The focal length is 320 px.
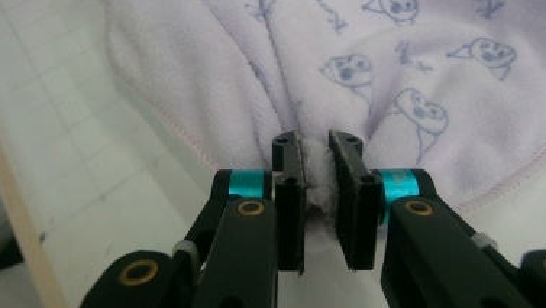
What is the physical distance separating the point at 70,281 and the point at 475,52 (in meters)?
0.18

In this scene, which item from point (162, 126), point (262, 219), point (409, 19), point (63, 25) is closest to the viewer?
point (262, 219)

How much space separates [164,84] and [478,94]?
0.400 ft

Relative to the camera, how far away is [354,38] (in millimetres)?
139

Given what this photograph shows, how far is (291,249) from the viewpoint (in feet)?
0.26

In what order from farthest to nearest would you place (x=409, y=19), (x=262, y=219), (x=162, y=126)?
(x=409, y=19)
(x=162, y=126)
(x=262, y=219)

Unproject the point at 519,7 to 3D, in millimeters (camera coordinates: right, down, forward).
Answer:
(111, -66, 136)

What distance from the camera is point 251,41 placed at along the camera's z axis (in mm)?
137

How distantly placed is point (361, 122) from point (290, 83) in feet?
0.10

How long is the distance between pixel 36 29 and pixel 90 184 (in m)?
0.10

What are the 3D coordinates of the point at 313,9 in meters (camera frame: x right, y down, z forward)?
(0.019, -0.068, 0.146)

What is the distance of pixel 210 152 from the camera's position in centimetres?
11.4

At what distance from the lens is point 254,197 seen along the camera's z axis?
0.07 m

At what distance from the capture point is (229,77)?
0.397 ft

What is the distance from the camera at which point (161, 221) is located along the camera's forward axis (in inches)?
4.77

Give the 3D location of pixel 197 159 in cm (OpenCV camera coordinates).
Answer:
(-2.7, 0.2, 11.3)

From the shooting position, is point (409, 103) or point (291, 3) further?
point (291, 3)

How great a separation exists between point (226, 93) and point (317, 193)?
52 millimetres

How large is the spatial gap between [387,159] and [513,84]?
0.07m

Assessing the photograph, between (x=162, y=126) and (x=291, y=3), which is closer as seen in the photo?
(x=162, y=126)

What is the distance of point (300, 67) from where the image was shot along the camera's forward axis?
125 millimetres

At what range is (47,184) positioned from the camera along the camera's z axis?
5.20 inches

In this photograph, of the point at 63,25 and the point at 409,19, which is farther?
the point at 63,25
